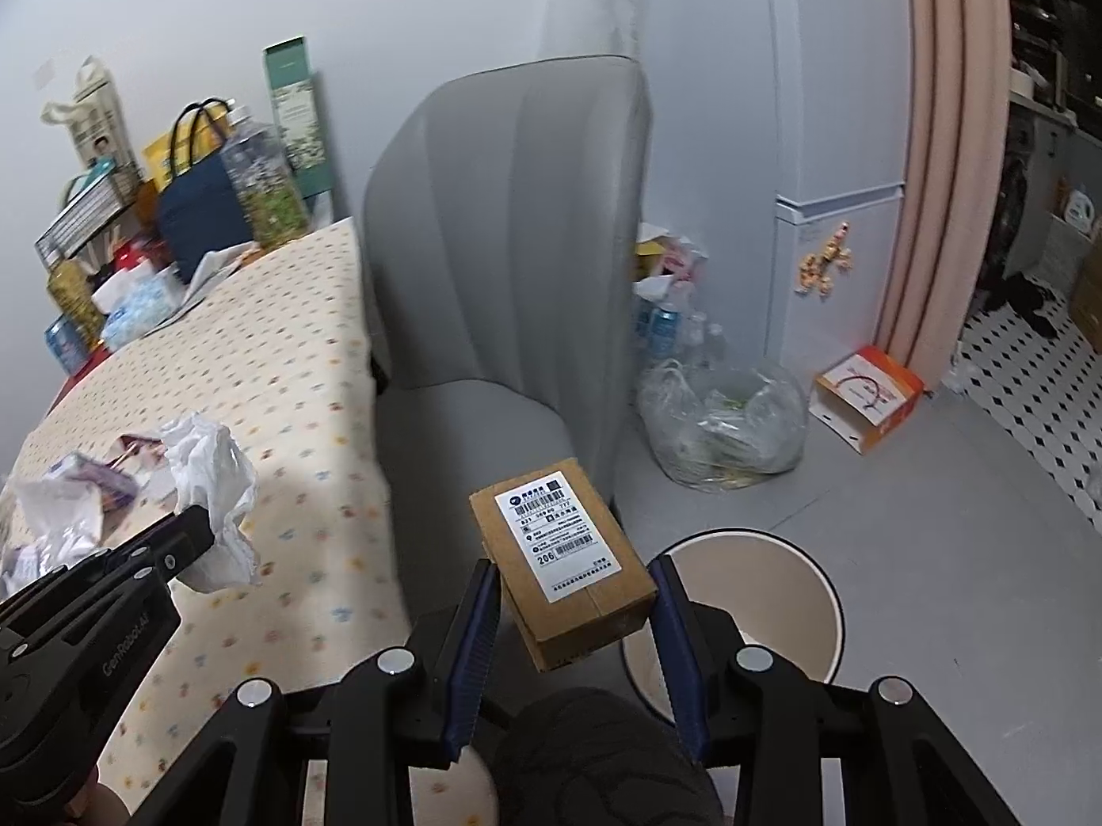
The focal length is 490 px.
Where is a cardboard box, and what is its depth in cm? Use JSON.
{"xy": [577, 585], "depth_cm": 10.9}
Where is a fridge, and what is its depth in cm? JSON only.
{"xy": [730, 88], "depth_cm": 69.6}
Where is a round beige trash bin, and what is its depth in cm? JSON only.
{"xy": [783, 607], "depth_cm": 56.1}
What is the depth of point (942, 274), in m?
0.861
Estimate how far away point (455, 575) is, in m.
0.531
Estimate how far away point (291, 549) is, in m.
0.209
